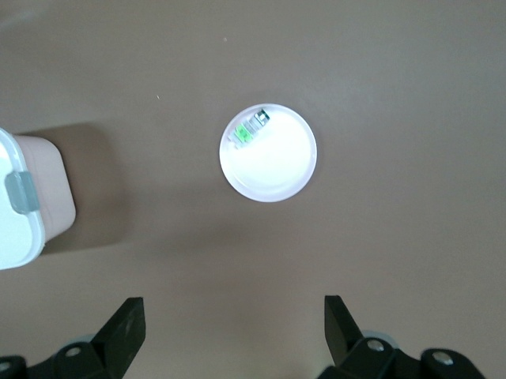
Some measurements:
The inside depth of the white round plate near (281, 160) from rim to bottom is 1.5 cm.
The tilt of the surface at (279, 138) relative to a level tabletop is 1°.
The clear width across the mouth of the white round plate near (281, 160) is 17.6 cm.
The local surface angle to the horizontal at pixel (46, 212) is 75°.
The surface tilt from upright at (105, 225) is 90°.
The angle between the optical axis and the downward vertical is 10°.
